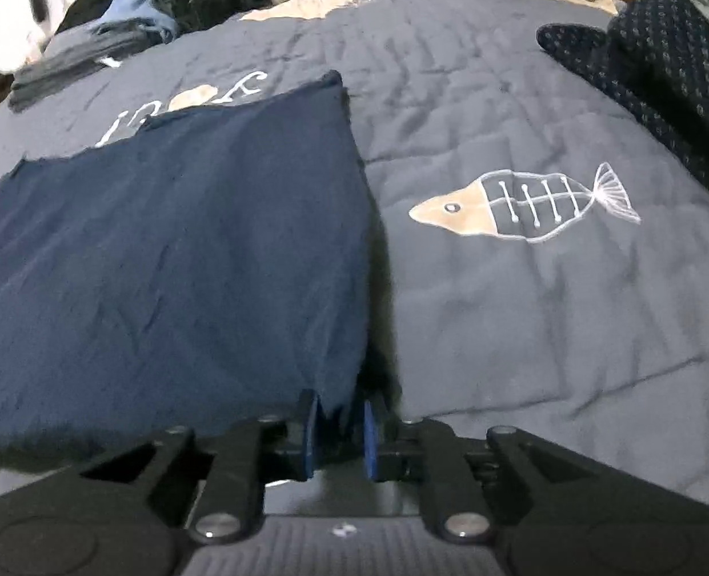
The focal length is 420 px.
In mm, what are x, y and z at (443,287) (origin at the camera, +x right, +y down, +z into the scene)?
(42, -1, 196)

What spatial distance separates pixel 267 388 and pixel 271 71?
39.5cm

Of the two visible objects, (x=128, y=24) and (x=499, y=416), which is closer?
(x=499, y=416)

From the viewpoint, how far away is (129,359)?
6.71 inches

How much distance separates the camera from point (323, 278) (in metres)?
0.184

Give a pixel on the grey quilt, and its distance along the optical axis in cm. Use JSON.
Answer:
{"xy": [547, 316], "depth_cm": 17.7}

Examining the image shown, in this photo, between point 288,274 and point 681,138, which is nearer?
point 288,274

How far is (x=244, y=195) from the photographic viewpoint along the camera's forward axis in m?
0.228

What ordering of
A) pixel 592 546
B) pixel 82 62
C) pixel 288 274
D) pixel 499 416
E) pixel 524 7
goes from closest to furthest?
pixel 592 546, pixel 499 416, pixel 288 274, pixel 524 7, pixel 82 62

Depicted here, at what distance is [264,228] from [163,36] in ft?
2.197

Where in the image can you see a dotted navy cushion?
[701, 106]

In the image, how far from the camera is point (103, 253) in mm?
220

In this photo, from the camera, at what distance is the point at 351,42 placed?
0.449m

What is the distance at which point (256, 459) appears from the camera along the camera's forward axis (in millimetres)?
77

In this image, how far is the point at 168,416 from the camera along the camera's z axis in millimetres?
142

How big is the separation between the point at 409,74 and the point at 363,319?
0.295 metres

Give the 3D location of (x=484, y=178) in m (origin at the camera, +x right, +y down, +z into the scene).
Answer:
(0.078, -0.066, 0.243)

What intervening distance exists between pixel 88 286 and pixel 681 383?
0.982 ft

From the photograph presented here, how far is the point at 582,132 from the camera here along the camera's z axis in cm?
26.2
